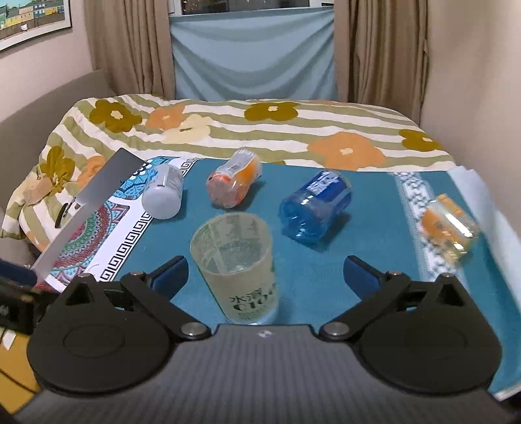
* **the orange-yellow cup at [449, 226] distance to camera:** 23.7cm.
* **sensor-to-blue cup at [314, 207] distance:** 26.7cm.
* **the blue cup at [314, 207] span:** 10.2cm.
